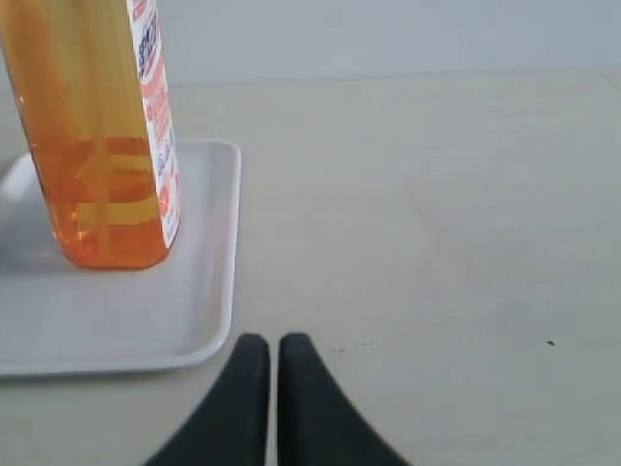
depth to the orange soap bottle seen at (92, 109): 34 centimetres.
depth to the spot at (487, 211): 46 centimetres.
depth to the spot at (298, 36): 64 centimetres.
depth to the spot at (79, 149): 35 centimetres.
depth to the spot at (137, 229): 39 centimetres.
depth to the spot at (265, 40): 64 centimetres.
